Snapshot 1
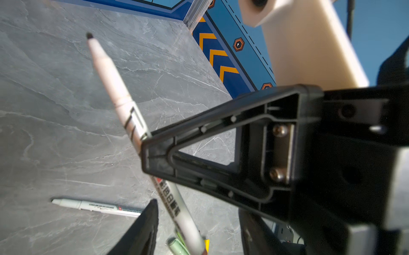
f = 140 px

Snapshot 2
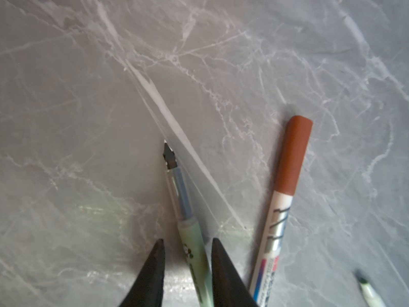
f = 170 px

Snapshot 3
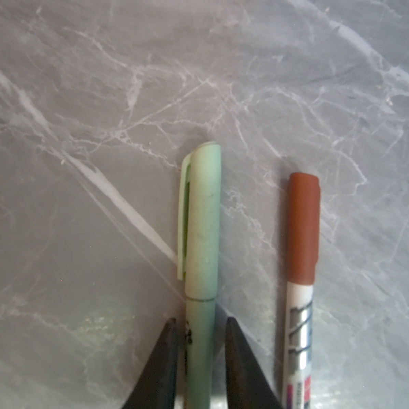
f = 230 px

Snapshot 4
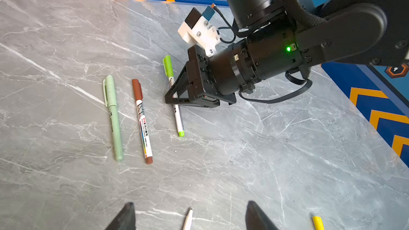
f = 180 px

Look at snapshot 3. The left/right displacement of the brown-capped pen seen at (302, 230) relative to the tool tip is four centimetres right.
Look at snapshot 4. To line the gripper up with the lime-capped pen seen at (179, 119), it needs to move two centimetres left.
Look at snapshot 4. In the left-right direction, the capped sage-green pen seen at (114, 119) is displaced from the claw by twelve centimetres left.
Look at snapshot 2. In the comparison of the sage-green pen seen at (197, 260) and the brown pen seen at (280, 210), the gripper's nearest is the sage-green pen.
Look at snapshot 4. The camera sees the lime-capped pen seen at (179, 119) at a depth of thirty centimetres.
